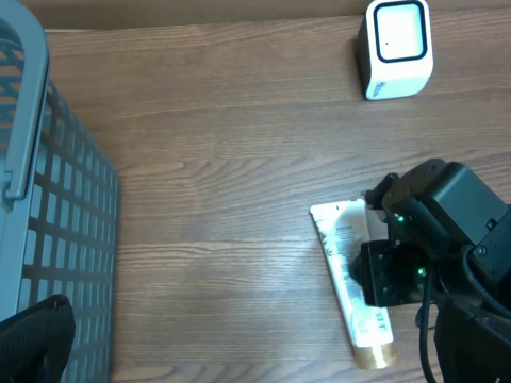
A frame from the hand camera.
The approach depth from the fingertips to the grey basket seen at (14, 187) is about 134 mm.
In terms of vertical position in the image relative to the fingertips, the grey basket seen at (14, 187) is further up.
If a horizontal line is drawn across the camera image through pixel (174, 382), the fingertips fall above it.
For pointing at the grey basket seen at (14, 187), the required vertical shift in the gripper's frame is down.
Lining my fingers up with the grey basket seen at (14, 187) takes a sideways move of 155 mm to the left.
